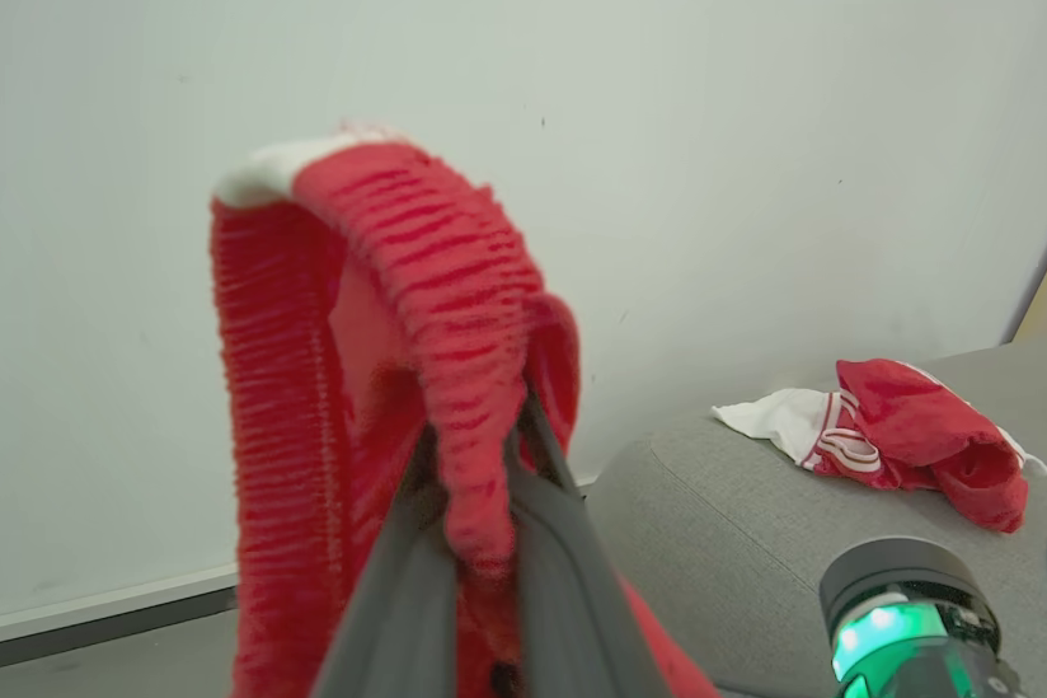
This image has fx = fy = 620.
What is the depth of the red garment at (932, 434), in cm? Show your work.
True size: about 8.9 cm
Edges: (915, 488), (947, 389)
Apparent size = sqrt((947 - 915)^2 + (488 - 389)^2) = 104 px
Depth = focal length * true size / apparent size = 620 * 8.9 / 104 = 53.1 cm
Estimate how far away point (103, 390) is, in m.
0.595
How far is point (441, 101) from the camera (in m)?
0.623
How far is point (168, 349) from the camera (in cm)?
60.6
